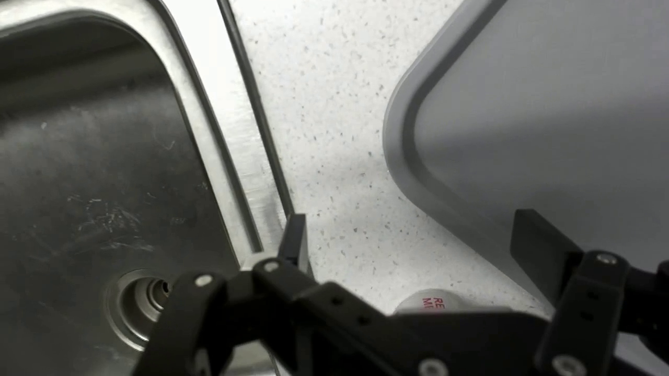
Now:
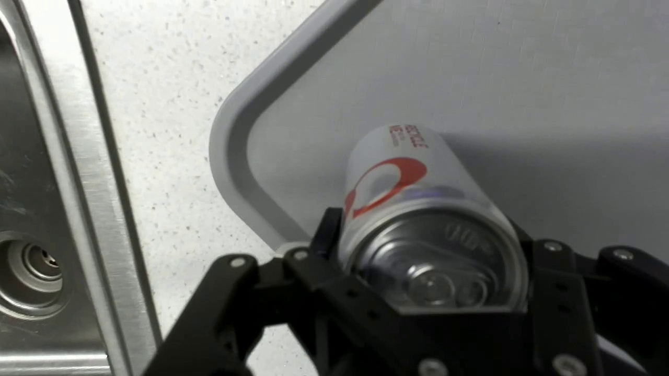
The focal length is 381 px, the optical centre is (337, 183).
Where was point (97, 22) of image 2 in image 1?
[251, 31]
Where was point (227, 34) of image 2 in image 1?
[384, 17]
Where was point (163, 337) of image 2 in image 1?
hidden
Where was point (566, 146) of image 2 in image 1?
out of view
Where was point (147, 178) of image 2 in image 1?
[310, 185]
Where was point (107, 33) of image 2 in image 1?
[261, 41]
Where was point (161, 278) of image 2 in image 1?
hidden
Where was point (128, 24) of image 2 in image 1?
[282, 27]
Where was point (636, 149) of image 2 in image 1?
out of view
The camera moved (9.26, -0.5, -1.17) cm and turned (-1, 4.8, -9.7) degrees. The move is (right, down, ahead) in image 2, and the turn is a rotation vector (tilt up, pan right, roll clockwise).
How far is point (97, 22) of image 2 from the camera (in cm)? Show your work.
Same point in image 1: (251, 31)
Lens distortion: small
With the camera's turn undone = (251, 31) rotated by (1, -4.8, 9.7) degrees = (245, 5)
Disparity in x = 245 - 97 = 148 px
Pixels from centre = 245 - 337 = -92 px
Depth = (focal length × move right - pixels from centre × move ahead) / disparity = (381 × 9.26 - (-92) × (-1.17)) / 148 = (3528.06 - 107.64) / 148 = 3420.42 / 148 = 23.1 cm
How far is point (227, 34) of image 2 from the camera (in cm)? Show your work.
Same point in image 1: (384, 17)
Lens distortion: small
With the camera's turn undone = (384, 17) rotated by (1, -4.8, 9.7) degrees = (380, 18)
Disparity in x = 380 - 227 = 153 px
Pixels from centre = 380 - 337 = 43 px
Depth = (focal length × move right - pixels from centre × move ahead) / disparity = (381 × 9.26 - 43 × (-1.17)) / 153 = (3528.06 - (-50.31)) / 153 = 3578.37 / 153 = 23.4 cm
